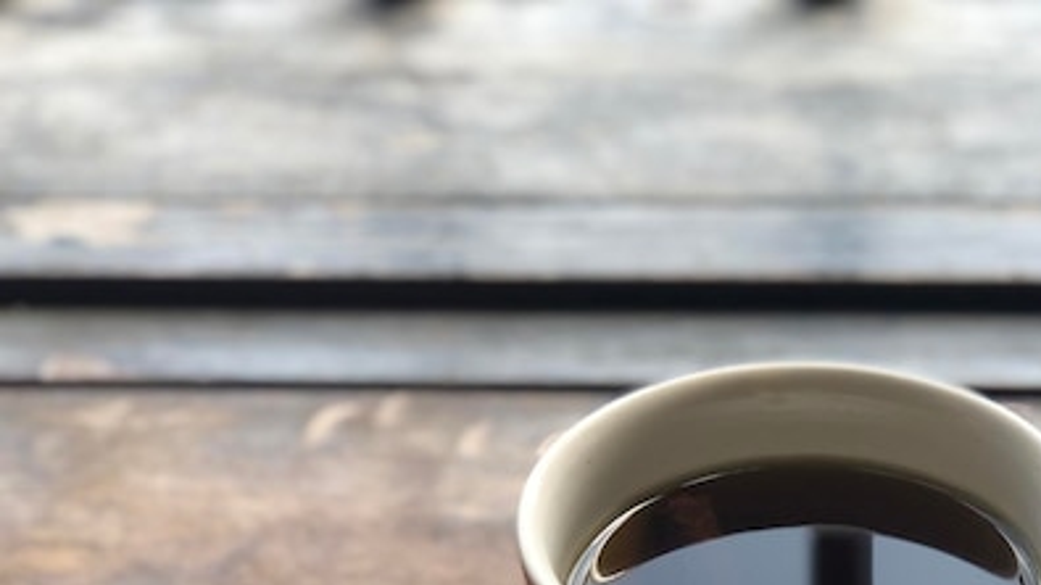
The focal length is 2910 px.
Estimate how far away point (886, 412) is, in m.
0.529
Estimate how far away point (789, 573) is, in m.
0.529
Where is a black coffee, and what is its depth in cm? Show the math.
Pixel: (807, 573)
Opposite edges: (575, 567), (1034, 573)
Span in the image = sqrt((1034 - 575)**2 + (573 - 567)**2) = 459 px
Real span ~ 8.3 cm
Distance = focal length * real span / span in the image = 2910 * 8.3 / 459 = 52.6 cm
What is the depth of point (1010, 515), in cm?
52.0
